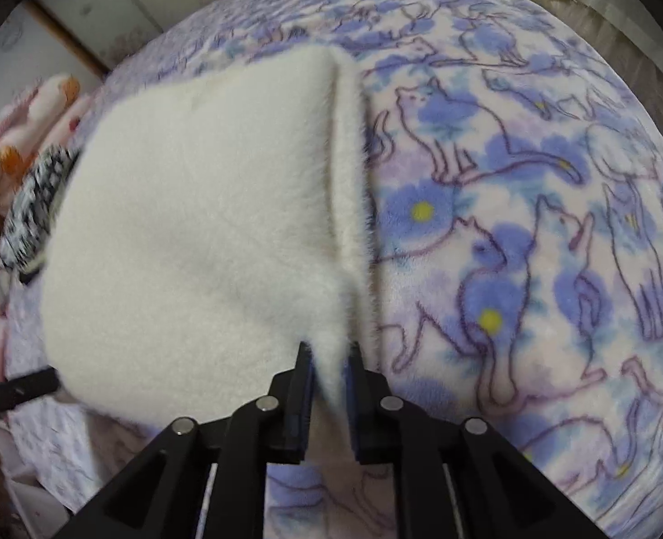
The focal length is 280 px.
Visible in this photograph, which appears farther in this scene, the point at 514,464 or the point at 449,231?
the point at 449,231

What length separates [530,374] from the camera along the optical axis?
106 millimetres

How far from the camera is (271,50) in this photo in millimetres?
259

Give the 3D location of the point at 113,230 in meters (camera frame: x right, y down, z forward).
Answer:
(-0.153, -0.029, 0.149)

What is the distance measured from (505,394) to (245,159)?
19.3cm

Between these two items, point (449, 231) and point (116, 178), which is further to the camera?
point (116, 178)

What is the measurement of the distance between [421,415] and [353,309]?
65mm

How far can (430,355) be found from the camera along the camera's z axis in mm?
126

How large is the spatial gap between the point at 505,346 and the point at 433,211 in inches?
3.24

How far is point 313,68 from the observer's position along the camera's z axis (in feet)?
0.529

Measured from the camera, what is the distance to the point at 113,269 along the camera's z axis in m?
0.140

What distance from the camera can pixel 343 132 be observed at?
0.503 ft

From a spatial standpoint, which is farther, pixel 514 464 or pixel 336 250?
pixel 336 250

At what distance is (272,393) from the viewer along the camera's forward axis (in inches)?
3.29

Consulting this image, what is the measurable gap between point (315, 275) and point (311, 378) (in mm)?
47

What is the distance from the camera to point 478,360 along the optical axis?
0.386 feet

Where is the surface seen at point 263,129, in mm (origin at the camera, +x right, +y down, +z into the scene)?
(-42, -88, 154)
